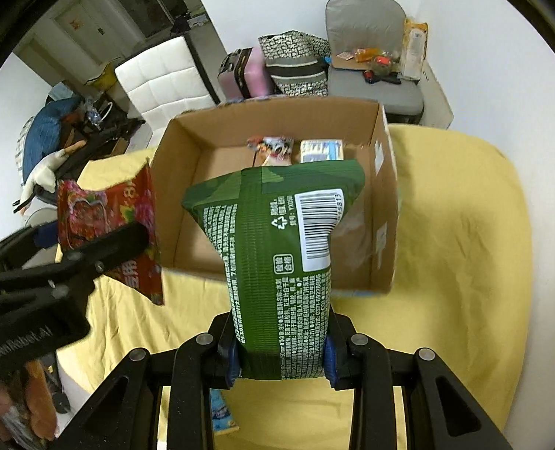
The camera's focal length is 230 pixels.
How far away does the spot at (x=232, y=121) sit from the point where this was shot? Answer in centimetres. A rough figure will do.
34
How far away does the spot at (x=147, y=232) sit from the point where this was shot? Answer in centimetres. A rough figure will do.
11
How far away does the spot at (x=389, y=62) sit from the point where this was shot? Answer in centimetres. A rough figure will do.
68
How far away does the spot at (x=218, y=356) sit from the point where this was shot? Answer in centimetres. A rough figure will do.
7
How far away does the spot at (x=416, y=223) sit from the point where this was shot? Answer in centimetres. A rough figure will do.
29
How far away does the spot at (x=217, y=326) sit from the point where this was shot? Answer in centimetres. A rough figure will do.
8
